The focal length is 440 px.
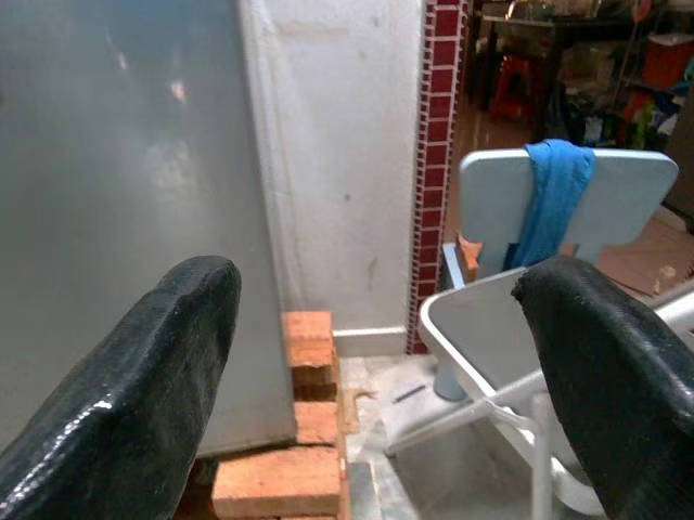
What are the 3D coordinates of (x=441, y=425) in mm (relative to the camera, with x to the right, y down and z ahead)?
(148, 265, 684)

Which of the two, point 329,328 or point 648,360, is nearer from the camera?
point 648,360

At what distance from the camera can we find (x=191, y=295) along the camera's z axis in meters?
0.076

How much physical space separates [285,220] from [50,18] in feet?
2.110

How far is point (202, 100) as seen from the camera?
462mm

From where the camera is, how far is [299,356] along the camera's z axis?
0.958m

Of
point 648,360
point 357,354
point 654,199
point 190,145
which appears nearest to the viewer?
point 648,360

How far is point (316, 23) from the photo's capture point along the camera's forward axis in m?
0.823

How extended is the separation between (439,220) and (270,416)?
565mm

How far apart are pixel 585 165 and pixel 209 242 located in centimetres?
62.3

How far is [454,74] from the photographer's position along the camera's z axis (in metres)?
0.856

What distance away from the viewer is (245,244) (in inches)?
21.95

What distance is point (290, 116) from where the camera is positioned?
90.4 cm

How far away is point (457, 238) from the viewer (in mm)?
1111

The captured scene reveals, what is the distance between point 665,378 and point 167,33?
49.2 cm

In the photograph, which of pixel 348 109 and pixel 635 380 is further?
pixel 348 109

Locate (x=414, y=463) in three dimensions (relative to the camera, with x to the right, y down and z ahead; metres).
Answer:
(0.144, 0.448, 0.942)

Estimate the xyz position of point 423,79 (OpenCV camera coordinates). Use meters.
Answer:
(0.150, -0.357, 0.865)

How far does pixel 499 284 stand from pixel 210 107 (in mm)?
584

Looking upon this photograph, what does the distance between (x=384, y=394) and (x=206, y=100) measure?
85.8cm

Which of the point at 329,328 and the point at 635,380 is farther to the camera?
the point at 329,328

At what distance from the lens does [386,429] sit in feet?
3.336

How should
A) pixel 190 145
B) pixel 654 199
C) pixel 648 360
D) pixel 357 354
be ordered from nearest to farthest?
pixel 648 360 → pixel 190 145 → pixel 654 199 → pixel 357 354
